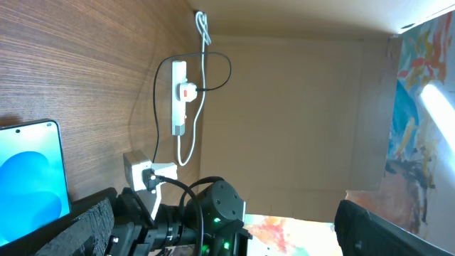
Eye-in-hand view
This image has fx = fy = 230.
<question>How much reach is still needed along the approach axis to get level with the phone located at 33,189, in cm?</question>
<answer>10.6</answer>
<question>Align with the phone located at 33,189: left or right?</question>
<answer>left</answer>
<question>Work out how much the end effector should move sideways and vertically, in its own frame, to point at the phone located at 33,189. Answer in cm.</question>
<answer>19.3 to the left; 8.2 down</answer>
